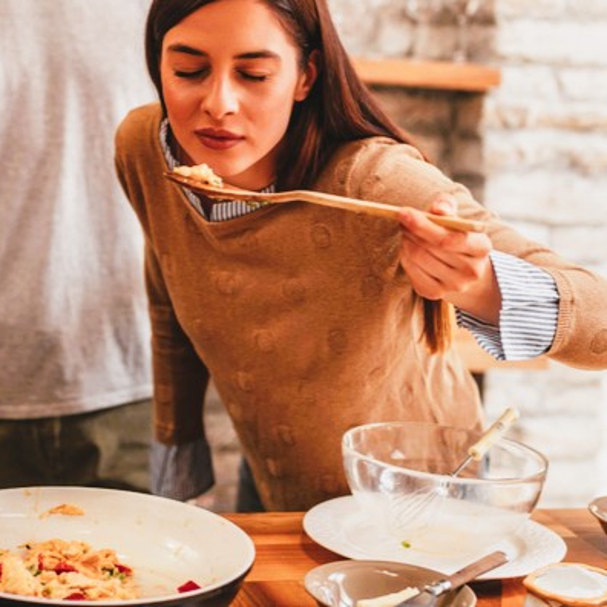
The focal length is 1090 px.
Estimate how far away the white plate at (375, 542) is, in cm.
116.7
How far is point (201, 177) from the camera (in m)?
1.35
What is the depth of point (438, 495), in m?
1.08
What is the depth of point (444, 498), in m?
1.07
